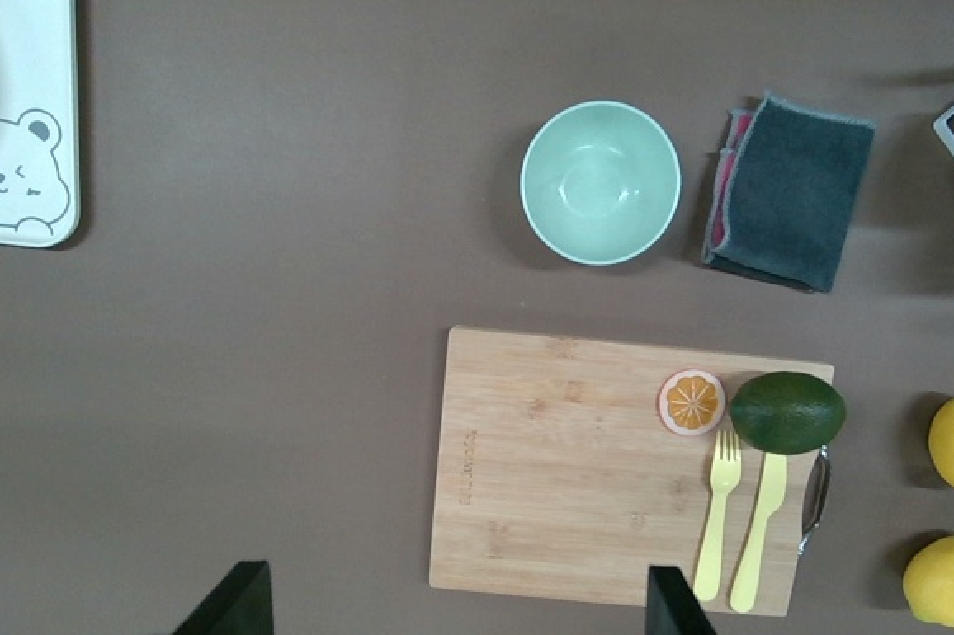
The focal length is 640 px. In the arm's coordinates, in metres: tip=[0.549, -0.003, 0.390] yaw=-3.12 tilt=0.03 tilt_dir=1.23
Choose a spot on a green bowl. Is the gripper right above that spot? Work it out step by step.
Green bowl: at (599, 169)
Spot straight below the gripper: (494, 355)
Error right in the image ≈ 0.086 m
Error up in the image ≈ 0.151 m
Image right, in the arm's axes = (cos(yaw), sin(yaw)) = (cos(-3.12), sin(-3.12)) = (-1.000, -0.022)
Image up, in the arm's axes = (-sin(yaw), cos(yaw)) = (0.022, -1.000)
Move = error right × image right + error up × image up = 0.086 × (-1.000, -0.022) + 0.151 × (0.022, -1.000) = (-0.083, -0.153) m
Goal = tip + move = (0.549, -0.003) + (-0.083, -0.153) = (0.466, -0.156) m
Distance to move = √((-0.083)² + (-0.153)²) = 0.174 m
Lined up (within 0.02 m)? 0.174 ≥ 0.02, so no
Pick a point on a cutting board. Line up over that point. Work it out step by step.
Cutting board: at (566, 487)
Spot straight below the gripper: (494, 355)
Error right in the image ≈ 0.060 m
Error up in the image ≈ -0.117 m
Image right, in the arm's axes = (cos(yaw), sin(yaw)) = (cos(-3.12), sin(-3.12)) = (-1.000, -0.022)
Image up, in the arm's axes = (-sin(yaw), cos(yaw)) = (0.022, -1.000)
Move = error right × image right + error up × image up = 0.060 × (-1.000, -0.022) + (-0.117) × (0.022, -1.000) = (-0.063, 0.116) m
Goal = tip + move = (0.549, -0.003) + (-0.063, 0.116) = (0.486, 0.113) m
Distance to move = √((-0.063)² + 0.116²) = 0.132 m
Lined up already (within 0.02 m)? 0.132 ≥ 0.02, so no
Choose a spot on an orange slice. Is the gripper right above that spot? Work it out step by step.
Orange slice: at (692, 399)
Spot straight below the gripper: (494, 355)
Error right in the image ≈ 0.165 m
Error up in the image ≈ -0.039 m
Image right, in the arm's axes = (cos(yaw), sin(yaw)) = (cos(-3.12), sin(-3.12)) = (-1.000, -0.022)
Image up, in the arm's axes = (-sin(yaw), cos(yaw)) = (0.022, -1.000)
Move = error right × image right + error up × image up = 0.165 × (-1.000, -0.022) + (-0.039) × (0.022, -1.000) = (-0.166, 0.035) m
Goal = tip + move = (0.549, -0.003) + (-0.166, 0.035) = (0.383, 0.032) m
Distance to move = √((-0.166)² + 0.035²) = 0.170 m
Lined up (within 0.02 m)? 0.170 ≥ 0.02, so no
